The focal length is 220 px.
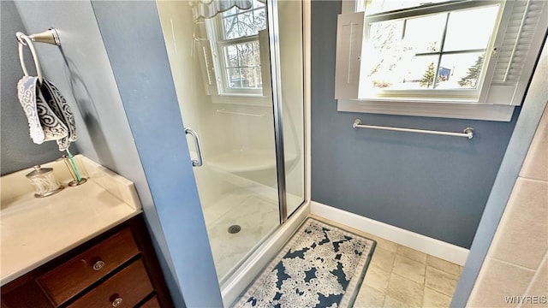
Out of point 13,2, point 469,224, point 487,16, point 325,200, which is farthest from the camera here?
point 325,200

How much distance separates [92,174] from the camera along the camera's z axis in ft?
3.45

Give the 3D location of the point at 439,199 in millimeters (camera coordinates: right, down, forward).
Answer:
(1128, 312, 1485)

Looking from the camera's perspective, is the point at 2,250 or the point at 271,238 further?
the point at 271,238

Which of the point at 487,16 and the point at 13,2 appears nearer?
the point at 13,2

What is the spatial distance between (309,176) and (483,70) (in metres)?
1.35

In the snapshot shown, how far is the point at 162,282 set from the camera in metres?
0.94

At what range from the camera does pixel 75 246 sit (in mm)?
686

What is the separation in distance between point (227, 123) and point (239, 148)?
0.29m

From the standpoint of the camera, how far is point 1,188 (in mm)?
938

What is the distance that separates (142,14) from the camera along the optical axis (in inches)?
23.9

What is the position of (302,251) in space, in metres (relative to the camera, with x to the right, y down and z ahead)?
(0.23, 0.77, 1.72)

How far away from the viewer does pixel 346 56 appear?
148 cm

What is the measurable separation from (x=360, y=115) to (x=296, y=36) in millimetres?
782

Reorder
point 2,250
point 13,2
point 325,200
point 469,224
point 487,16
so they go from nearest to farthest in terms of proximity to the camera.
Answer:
point 2,250 < point 13,2 < point 487,16 < point 469,224 < point 325,200

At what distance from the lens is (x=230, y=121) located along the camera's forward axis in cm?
223

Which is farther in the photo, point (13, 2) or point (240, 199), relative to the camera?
point (240, 199)

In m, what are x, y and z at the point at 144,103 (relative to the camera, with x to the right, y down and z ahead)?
(-0.38, -0.15, 0.65)

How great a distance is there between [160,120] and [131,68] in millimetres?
160

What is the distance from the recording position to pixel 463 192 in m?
1.38

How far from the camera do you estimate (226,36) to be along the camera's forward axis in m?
1.95

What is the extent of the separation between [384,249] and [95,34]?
2.05m

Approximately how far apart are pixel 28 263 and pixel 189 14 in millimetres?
1963
